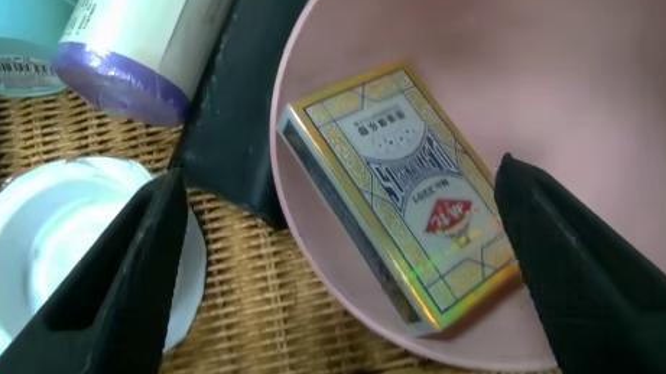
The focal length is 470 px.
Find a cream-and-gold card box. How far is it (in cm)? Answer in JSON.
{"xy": [411, 195], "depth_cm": 17.0}
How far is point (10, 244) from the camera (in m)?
0.219
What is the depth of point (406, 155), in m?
0.175
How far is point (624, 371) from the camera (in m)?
0.077
